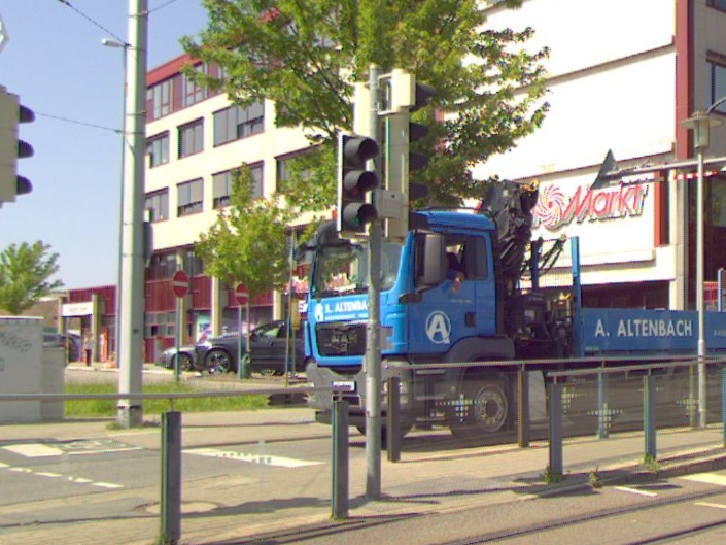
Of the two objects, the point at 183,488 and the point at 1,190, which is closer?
the point at 1,190

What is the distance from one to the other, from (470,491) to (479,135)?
8.16 metres

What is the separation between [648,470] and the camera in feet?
33.2

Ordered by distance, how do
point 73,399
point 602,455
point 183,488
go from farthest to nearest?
point 73,399, point 602,455, point 183,488

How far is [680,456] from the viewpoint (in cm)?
1056

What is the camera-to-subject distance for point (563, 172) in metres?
37.7

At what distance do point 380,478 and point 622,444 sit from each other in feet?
10.8

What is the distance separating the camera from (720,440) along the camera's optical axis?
36.8ft

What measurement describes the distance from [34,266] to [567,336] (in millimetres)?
38768

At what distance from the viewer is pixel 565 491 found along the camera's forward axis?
29.4 feet

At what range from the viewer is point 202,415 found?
1668cm

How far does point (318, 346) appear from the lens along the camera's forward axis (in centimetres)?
1387

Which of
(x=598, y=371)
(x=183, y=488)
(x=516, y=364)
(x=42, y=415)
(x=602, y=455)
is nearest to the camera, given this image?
(x=183, y=488)

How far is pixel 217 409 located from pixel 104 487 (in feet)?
27.5

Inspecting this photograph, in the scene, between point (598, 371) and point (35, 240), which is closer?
point (598, 371)

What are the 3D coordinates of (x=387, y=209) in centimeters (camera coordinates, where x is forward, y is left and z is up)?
(923, -25, 54)

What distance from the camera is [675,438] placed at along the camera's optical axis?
451 inches

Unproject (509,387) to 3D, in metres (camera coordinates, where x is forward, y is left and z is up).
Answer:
(13.66, -2.00, -1.52)

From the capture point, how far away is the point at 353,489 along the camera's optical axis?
29.3 ft

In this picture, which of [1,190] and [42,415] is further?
[42,415]

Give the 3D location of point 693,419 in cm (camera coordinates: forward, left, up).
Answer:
(1361, -462, -198)

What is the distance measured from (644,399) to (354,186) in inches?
164

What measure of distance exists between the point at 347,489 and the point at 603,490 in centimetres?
229
